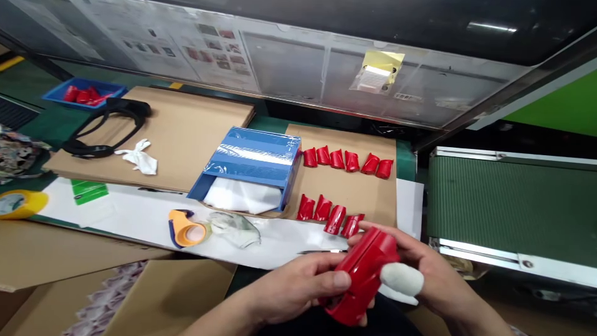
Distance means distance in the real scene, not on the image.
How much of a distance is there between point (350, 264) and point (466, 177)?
52.8 cm

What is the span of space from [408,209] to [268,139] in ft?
1.990

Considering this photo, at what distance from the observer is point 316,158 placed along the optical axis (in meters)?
0.770

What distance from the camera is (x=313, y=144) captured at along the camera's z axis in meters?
0.800

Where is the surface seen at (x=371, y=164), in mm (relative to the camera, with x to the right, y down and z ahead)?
(281, -17, 735)

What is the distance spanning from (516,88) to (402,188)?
515 millimetres

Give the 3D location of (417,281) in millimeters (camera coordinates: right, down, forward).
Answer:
(120, 149, 206)

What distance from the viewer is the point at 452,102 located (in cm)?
50.3

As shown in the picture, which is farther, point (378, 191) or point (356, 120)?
point (356, 120)

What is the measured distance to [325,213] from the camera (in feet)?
2.280

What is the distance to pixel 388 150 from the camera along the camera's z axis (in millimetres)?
792

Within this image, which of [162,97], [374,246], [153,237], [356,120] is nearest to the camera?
[374,246]

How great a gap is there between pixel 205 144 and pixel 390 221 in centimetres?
74.5

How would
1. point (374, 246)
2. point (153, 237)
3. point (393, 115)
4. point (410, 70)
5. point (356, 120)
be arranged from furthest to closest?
point (356, 120)
point (153, 237)
point (393, 115)
point (410, 70)
point (374, 246)

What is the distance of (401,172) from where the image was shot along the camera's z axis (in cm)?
77.5

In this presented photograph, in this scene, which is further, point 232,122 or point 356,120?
point 356,120

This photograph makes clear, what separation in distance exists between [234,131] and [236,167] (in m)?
0.159

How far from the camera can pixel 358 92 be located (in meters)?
0.585

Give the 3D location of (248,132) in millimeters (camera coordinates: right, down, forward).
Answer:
(-162, -156, 651)

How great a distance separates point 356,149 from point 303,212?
374 mm

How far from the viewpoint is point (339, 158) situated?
0.768 meters

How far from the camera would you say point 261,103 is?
124.9 centimetres

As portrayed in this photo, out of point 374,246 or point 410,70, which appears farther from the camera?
point 410,70
